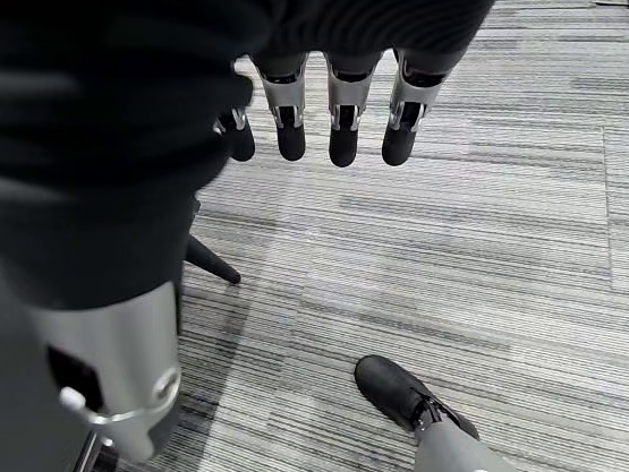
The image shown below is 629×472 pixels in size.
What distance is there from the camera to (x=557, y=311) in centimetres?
53.2

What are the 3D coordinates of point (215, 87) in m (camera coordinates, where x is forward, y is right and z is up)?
(0.064, -0.018, 0.026)

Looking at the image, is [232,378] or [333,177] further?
[333,177]

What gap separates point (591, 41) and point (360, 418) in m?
0.837

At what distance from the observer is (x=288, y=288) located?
2.071 feet

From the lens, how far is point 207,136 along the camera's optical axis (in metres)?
0.068

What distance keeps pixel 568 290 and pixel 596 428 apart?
0.188m

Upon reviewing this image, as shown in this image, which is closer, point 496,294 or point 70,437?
point 70,437

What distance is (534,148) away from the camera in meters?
0.649

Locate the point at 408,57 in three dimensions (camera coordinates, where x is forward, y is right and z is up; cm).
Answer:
(9.3, 2.4, 4.6)

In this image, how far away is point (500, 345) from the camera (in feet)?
1.730

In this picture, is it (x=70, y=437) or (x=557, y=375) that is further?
(x=557, y=375)

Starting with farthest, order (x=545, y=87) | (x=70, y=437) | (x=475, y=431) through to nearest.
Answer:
(x=545, y=87) > (x=475, y=431) > (x=70, y=437)

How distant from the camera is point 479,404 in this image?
501 mm

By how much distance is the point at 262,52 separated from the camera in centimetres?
8.9

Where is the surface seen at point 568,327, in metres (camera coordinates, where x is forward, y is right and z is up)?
(0.521, 0.370, -0.134)

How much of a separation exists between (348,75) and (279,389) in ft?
1.755

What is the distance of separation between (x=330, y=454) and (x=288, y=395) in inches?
3.96

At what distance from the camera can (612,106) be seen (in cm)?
65.2

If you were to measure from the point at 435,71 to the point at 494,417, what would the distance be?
535 mm

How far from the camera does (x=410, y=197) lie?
2.153ft

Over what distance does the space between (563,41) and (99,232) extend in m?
0.944

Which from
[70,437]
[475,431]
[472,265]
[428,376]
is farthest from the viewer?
[472,265]
